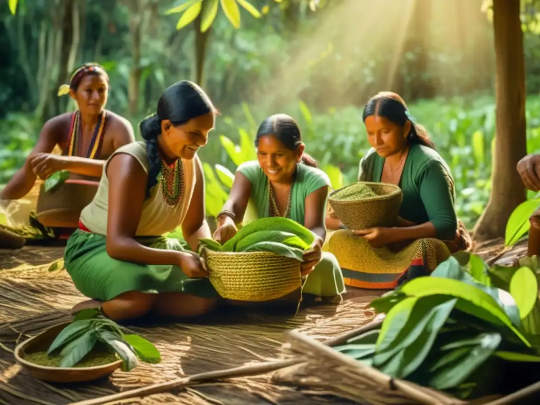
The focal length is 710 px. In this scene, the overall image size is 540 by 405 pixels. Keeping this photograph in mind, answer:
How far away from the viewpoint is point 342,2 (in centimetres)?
1091

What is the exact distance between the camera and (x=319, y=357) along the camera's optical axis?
225cm

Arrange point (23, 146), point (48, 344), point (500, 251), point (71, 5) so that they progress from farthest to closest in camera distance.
point (23, 146) → point (71, 5) → point (500, 251) → point (48, 344)

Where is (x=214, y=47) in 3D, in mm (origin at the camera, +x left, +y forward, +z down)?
(824, 10492, -2300)

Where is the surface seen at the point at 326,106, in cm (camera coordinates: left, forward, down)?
(-85, 1066, -145)

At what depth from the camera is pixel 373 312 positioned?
10.7ft

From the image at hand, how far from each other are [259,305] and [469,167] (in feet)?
13.7

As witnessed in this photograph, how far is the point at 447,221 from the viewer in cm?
361

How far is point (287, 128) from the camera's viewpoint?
3.39 m

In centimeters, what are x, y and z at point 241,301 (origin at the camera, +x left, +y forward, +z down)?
(14, 340, 48)

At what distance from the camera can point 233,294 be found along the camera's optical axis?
295cm

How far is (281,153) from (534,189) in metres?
1.20

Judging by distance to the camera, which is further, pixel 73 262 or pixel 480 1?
pixel 480 1

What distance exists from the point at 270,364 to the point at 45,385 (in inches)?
31.6

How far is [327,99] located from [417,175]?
7.06 meters

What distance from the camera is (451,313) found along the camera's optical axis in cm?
228

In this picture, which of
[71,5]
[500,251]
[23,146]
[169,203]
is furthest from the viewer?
[23,146]

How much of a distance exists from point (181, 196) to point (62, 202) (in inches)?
58.5

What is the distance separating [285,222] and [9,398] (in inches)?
53.2

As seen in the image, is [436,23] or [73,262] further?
[436,23]

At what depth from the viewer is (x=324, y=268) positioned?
3.52m

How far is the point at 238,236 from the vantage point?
3107 millimetres

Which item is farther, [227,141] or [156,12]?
[156,12]
